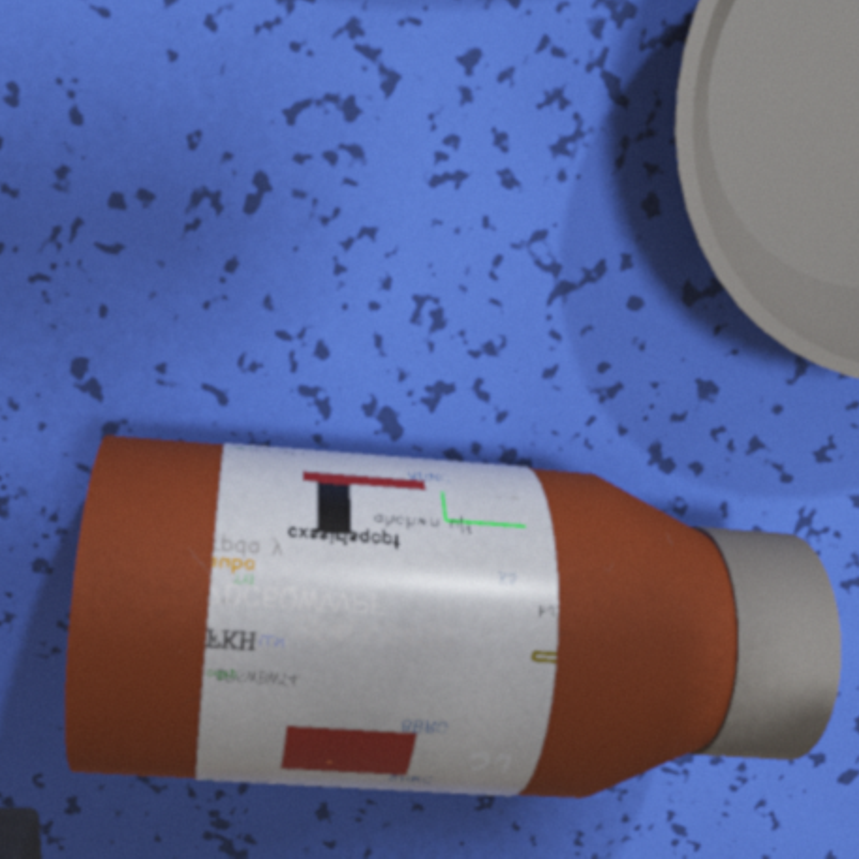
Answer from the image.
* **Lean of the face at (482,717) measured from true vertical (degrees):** 90
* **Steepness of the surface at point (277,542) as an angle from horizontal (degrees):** 50
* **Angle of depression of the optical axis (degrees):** 69
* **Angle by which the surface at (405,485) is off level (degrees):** 78
